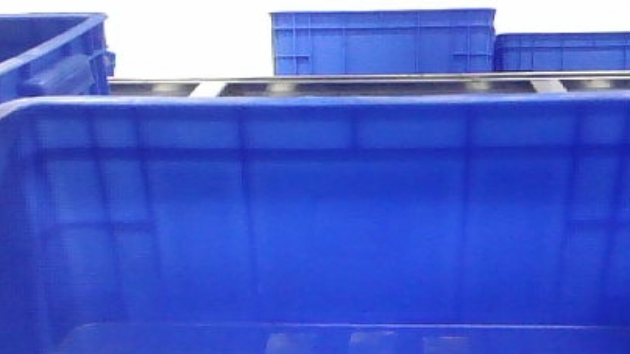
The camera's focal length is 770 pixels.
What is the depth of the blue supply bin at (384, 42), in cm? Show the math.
Actual size ≈ 42.1 cm
Edge pixels: (274, 44), (494, 40)
Apparent size = √((494 - 274)² + (44 - 40)²) = 220 px
Depth = focal length · actual size / apparent size = 770 · 42.1 / 220 = 147.3 cm
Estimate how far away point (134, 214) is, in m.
0.501
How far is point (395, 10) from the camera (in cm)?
146.1
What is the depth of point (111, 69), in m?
0.786
